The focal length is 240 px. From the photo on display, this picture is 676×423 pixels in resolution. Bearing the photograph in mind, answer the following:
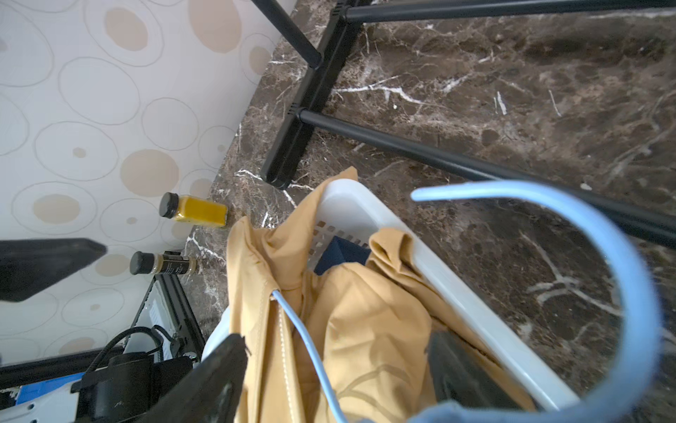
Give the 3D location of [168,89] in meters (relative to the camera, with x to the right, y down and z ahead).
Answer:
(-0.346, -0.229, 0.481)

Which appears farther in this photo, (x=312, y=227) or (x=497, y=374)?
(x=312, y=227)

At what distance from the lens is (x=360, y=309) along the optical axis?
14.9 cm

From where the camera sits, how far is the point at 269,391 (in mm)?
157

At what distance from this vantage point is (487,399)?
2.44 inches

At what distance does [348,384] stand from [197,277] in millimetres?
490

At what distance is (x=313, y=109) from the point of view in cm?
37.7

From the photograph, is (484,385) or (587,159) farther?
(587,159)

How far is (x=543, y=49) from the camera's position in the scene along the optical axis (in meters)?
0.232

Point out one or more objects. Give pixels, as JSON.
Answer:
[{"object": "blue hanger", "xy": [512, 191]}]

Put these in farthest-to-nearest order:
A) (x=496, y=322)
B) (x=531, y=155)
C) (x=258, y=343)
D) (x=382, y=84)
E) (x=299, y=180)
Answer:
(x=299, y=180), (x=382, y=84), (x=531, y=155), (x=258, y=343), (x=496, y=322)

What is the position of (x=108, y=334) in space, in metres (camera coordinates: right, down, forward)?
(-0.586, 0.298, 0.603)

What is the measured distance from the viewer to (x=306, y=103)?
37.2cm

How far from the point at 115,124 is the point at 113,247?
0.846 feet

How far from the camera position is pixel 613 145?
190 millimetres

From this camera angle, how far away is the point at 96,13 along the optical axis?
1.252 feet

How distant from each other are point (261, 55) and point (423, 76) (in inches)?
17.51

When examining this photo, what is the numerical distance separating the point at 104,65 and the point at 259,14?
316mm
